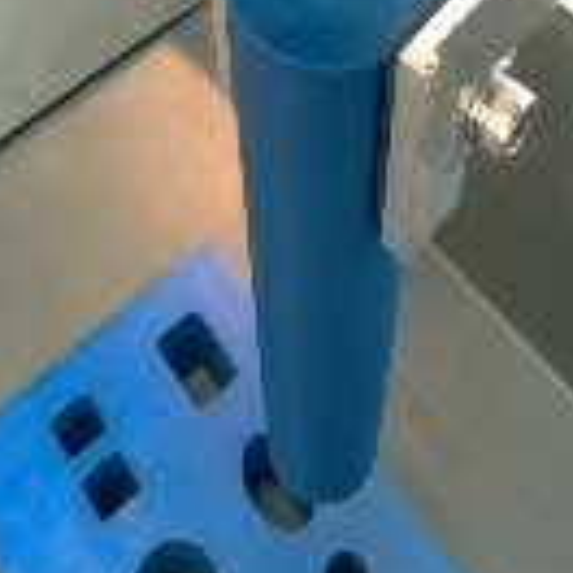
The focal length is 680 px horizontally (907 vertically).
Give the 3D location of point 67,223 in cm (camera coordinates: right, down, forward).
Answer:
(-15.1, -3.3, 46.7)

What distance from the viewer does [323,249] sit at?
0.136 m

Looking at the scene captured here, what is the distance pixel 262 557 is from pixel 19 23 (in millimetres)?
350

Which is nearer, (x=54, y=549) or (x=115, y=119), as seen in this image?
(x=54, y=549)

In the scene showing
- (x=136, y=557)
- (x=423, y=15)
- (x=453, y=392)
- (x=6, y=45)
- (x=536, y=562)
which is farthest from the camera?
(x=6, y=45)

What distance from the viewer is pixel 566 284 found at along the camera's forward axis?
39.8 centimetres

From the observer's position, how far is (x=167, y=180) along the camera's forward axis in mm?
485

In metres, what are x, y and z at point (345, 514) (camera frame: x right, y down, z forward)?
(0.029, 0.084, 0.333)

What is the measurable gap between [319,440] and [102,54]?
413mm

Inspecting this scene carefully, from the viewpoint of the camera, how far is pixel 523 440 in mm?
406

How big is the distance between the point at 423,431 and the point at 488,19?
0.320m

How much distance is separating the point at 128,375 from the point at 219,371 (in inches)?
2.15

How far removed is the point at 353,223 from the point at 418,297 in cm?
32.6

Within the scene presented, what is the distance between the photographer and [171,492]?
336 mm

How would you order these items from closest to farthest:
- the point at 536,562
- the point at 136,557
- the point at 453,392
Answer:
the point at 136,557 < the point at 536,562 < the point at 453,392

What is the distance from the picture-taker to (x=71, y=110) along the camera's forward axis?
51.4cm

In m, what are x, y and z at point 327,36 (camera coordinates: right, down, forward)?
(0.007, -0.031, 0.111)

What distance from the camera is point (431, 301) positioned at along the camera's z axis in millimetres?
449

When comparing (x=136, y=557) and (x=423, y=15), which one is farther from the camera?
(x=136, y=557)

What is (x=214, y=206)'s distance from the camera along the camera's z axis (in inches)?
18.74

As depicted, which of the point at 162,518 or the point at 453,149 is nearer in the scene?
the point at 453,149

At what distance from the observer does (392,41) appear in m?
0.110

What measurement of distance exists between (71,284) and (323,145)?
0.359 m
